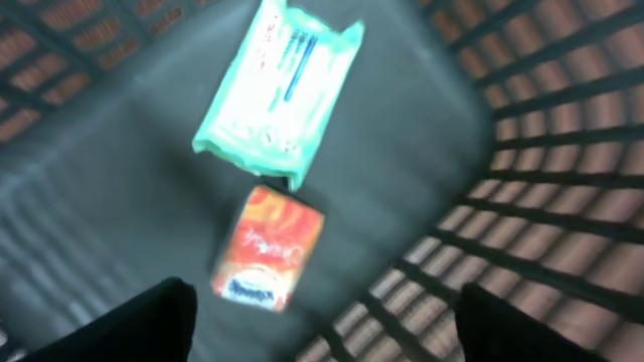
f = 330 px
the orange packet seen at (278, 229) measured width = 5.8cm
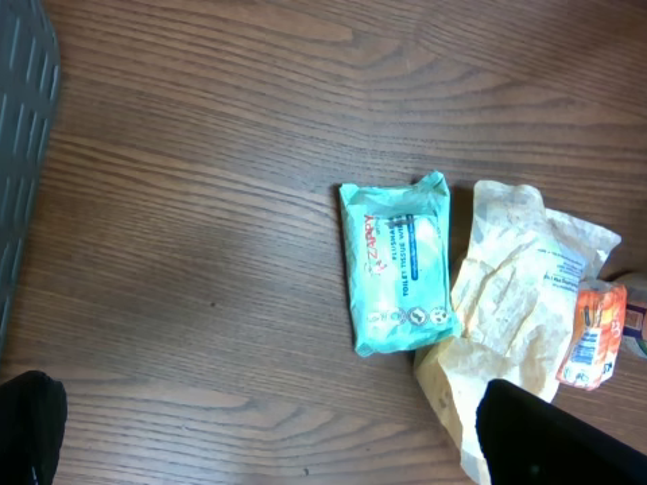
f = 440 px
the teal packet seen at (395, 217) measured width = 6.9cm
